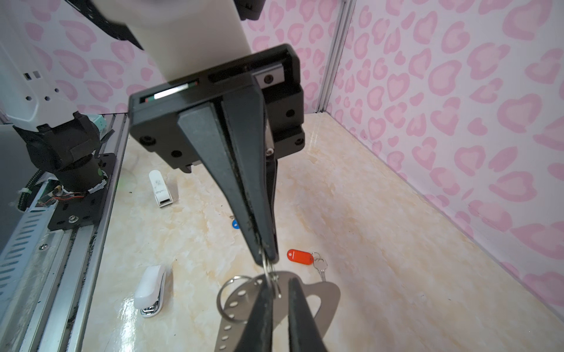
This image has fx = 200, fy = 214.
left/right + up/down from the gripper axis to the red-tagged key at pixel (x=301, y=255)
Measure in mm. 41 right, 198 down
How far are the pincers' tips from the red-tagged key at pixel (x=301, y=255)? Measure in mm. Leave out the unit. 286
